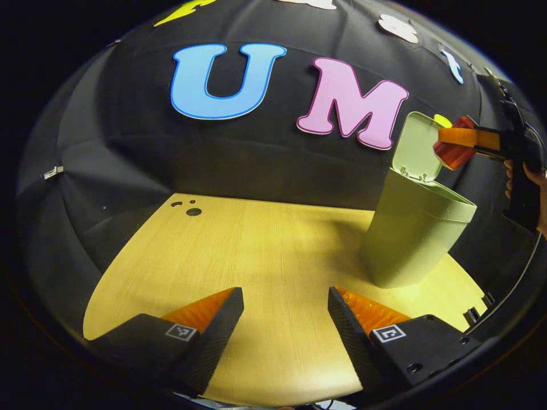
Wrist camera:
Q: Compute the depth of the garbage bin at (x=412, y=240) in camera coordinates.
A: I'd say 28.0 centimeters.
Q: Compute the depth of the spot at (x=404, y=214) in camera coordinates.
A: I'd say 30.9 centimeters.
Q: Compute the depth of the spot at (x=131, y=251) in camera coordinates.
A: I'd say 37.0 centimeters.
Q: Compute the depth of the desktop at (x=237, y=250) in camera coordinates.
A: I'd say 46.0 centimeters.
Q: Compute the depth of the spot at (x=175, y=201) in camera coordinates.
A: I'd say 64.7 centimeters.
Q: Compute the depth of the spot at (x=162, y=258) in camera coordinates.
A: I'd say 37.9 centimeters.
